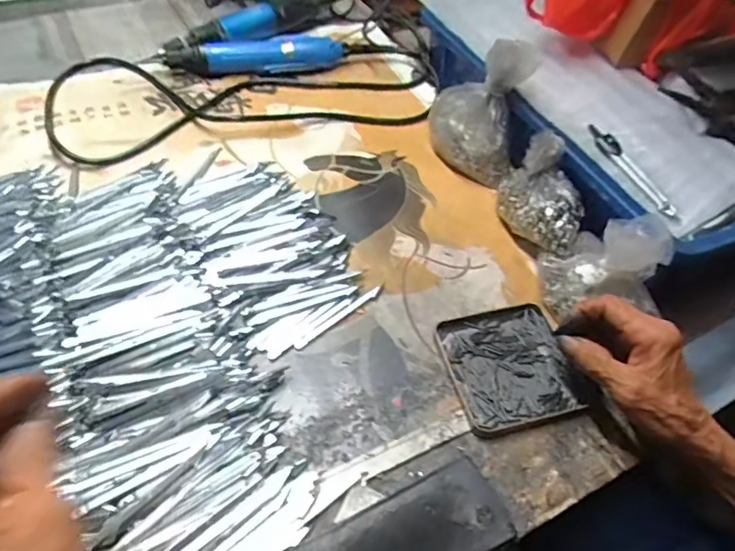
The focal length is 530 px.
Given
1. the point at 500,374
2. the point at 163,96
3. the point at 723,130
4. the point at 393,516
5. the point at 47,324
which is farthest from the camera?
the point at 163,96

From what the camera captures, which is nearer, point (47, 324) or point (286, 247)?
point (47, 324)

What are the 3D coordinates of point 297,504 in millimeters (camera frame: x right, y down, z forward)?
(-44, 144, 331)

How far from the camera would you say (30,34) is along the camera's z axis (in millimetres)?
712

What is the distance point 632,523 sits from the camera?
41.3 centimetres

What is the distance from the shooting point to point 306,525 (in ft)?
1.074

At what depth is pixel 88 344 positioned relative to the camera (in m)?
0.361

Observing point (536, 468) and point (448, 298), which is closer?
point (536, 468)

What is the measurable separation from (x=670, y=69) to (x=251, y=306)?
0.425 m

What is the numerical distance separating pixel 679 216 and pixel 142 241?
1.422ft

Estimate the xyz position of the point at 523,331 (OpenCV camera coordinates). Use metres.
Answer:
(0.128, 0.046, 0.435)

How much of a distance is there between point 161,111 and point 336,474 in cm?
46.3

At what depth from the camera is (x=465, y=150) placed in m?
0.544

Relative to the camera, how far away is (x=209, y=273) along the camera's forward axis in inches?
17.16

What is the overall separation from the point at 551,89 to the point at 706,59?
12.7 cm

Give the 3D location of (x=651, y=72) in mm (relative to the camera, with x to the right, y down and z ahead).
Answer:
(264, -189, 492)

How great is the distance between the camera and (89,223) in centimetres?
45.6

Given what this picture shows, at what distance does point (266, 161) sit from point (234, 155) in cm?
3.6

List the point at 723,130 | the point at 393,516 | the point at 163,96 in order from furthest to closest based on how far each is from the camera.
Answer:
the point at 163,96 > the point at 723,130 > the point at 393,516

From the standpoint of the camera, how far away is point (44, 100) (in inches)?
23.55

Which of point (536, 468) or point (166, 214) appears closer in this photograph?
point (536, 468)

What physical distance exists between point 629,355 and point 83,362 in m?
0.371

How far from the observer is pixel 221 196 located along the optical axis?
0.499 m
